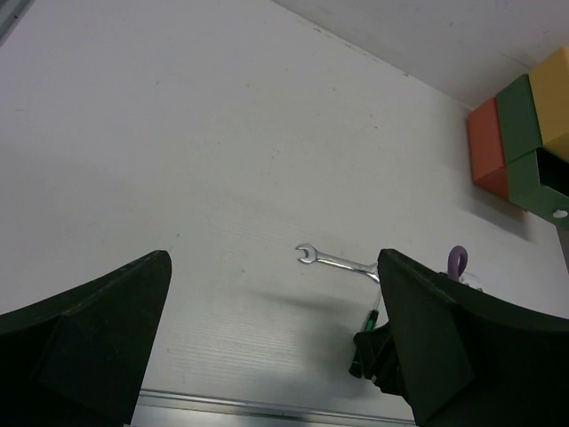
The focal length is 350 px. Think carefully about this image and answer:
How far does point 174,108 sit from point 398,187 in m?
0.39

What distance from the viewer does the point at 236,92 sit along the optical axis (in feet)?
1.78

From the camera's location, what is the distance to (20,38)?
0.43 meters

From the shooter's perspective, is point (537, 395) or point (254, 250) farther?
point (254, 250)

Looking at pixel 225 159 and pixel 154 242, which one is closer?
pixel 154 242

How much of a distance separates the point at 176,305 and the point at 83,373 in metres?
0.32

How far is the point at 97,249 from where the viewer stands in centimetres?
37.9

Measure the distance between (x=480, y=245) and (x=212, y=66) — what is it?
0.57 meters

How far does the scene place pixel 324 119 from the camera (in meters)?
0.60

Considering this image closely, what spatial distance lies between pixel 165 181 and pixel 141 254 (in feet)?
0.33

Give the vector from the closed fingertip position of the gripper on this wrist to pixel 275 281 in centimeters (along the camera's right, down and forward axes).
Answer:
(-0.9, 6.6, 30.4)

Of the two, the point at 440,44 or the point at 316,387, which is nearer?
the point at 316,387

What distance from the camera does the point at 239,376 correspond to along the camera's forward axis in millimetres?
392

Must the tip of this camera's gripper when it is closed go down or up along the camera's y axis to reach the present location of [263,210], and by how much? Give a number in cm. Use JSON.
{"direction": "up", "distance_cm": 2.7}

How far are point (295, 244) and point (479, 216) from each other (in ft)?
1.39

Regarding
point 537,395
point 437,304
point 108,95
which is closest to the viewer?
point 537,395

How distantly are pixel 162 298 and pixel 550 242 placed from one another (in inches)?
34.78

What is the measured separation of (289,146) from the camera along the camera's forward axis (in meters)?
0.55

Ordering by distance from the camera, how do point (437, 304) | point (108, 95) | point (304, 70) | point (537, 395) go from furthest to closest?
1. point (304, 70)
2. point (108, 95)
3. point (437, 304)
4. point (537, 395)

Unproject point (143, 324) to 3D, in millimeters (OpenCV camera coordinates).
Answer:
(-51, 38, 123)

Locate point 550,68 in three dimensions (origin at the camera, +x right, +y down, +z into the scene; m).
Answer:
(0.493, -0.280, 0.641)

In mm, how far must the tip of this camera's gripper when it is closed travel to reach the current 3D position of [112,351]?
70

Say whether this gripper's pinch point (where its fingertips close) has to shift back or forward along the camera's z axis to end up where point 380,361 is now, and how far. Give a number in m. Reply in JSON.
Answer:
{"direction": "forward", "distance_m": 0.241}

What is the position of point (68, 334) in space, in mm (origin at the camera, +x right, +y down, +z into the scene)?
(-52, 28, 82)

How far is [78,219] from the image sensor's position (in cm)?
38.2

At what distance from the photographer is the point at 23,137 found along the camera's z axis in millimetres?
389

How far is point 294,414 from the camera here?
0.40 meters
